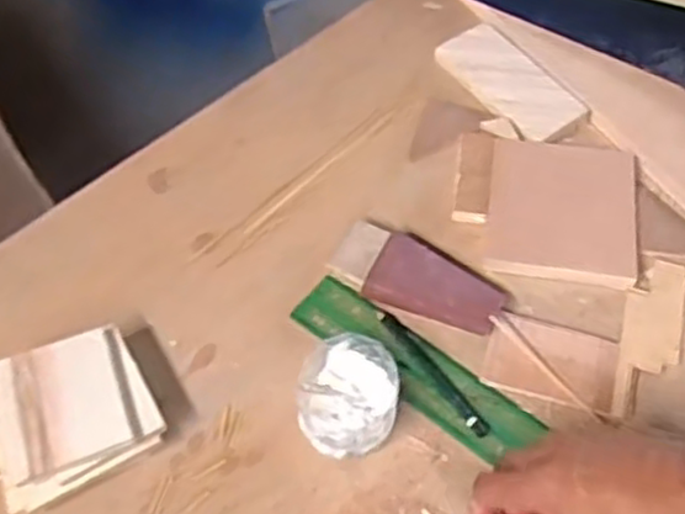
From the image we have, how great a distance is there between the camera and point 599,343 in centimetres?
62.1

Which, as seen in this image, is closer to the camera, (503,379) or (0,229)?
(503,379)

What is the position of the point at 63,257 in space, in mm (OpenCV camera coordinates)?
(-209, -1, 675)

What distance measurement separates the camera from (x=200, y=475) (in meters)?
0.591

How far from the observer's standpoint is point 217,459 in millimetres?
596

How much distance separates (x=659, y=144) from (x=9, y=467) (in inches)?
21.40

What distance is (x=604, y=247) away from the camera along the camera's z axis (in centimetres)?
65.9

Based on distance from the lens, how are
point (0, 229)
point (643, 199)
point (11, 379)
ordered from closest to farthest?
point (11, 379), point (643, 199), point (0, 229)

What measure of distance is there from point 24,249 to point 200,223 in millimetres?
131

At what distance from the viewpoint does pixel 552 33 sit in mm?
759

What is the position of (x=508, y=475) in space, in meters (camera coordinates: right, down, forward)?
(0.095, 0.125, 0.489)

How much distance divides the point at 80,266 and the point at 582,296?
0.381m

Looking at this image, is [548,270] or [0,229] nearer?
[548,270]

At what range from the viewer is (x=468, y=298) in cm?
63.0

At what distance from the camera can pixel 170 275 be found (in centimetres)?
67.2

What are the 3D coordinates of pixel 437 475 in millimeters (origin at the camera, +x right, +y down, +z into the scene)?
(66, 148, 585)

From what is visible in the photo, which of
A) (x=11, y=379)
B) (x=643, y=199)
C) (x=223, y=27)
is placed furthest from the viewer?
(x=223, y=27)

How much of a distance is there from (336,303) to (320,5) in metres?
0.566

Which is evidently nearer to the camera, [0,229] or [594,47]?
[594,47]

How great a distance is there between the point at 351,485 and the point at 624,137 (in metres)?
0.367

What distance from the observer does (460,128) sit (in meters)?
0.729

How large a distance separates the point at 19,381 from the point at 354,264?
9.45 inches

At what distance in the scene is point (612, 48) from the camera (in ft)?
2.430
